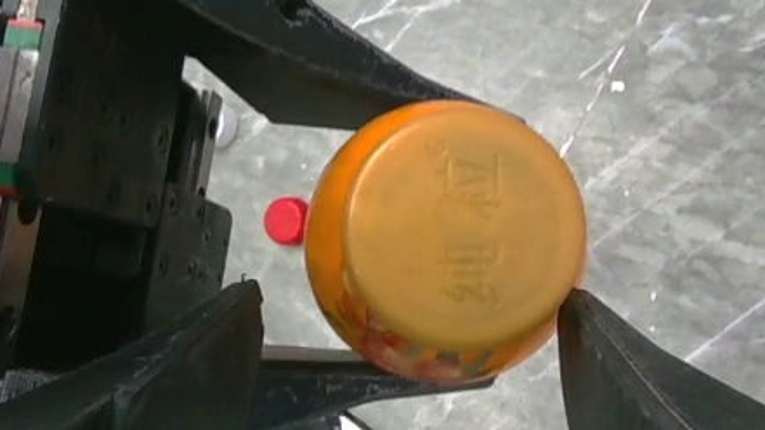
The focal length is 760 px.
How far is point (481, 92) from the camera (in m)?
0.457
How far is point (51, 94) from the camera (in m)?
0.127
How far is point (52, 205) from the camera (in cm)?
13.4
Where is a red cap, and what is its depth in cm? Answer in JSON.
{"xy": [285, 215], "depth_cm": 49.2}
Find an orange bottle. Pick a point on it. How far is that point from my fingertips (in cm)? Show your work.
Where the fingertips would meet: at (405, 299), depth: about 14.9 cm
Orange bottle: at (444, 234), depth: about 12.7 cm
Ahead = object depth - fingertip depth = 12.7 - 14.9 = -2.2 cm
Right of the fingertips: about 0.7 cm
Down from the fingertips: about -1.4 cm
Straight-line distance = sqrt(ahead^2 + right^2 + down^2) = sqrt((-2.2)^2 + 0.7^2 + (-1.4)^2) = 2.7 cm
